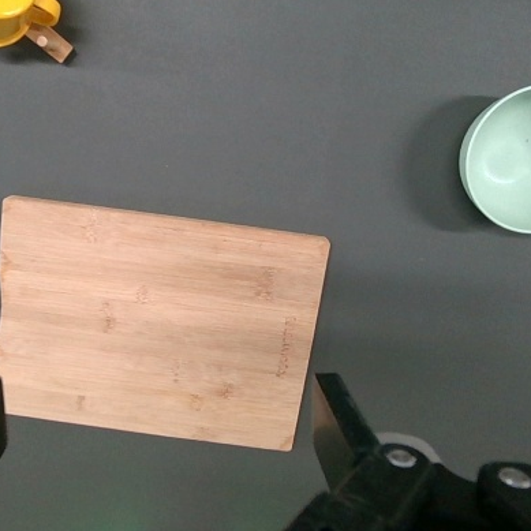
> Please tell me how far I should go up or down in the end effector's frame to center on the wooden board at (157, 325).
Shift 9.2 centimetres down.
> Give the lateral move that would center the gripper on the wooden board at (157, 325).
2.8 centimetres left or so.
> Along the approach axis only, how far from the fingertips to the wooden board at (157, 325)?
Looks like 38.0 centimetres.
